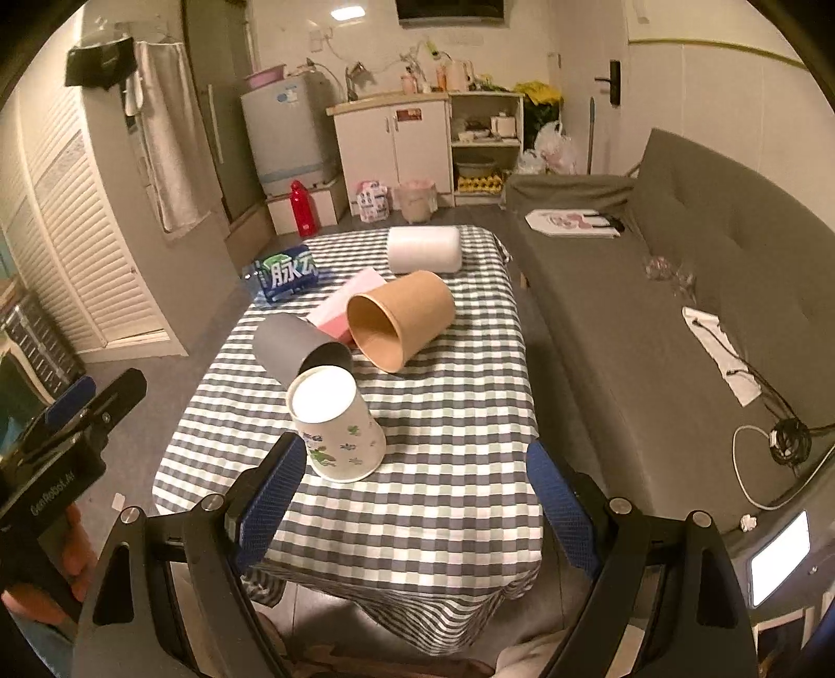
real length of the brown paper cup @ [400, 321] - 116 millimeters.
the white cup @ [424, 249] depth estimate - 425 millimeters.
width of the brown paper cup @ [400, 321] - 74 millimeters.
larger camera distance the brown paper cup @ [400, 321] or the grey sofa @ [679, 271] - The grey sofa.
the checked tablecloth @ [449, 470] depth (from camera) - 250 millimeters.
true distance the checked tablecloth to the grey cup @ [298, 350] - 167 millimeters.
